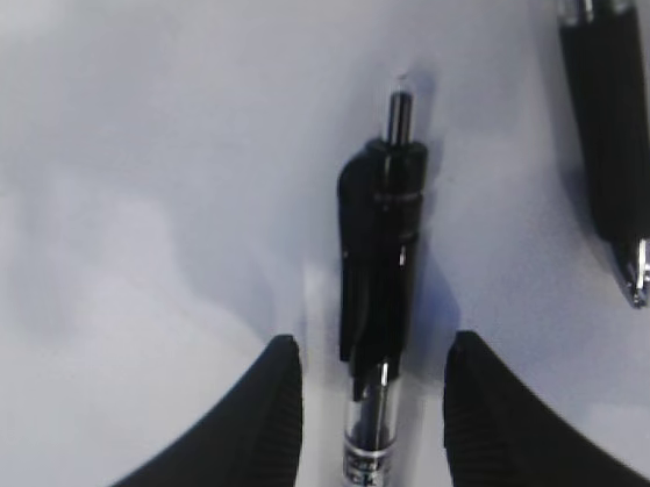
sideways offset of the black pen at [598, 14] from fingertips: 3.5 centimetres right
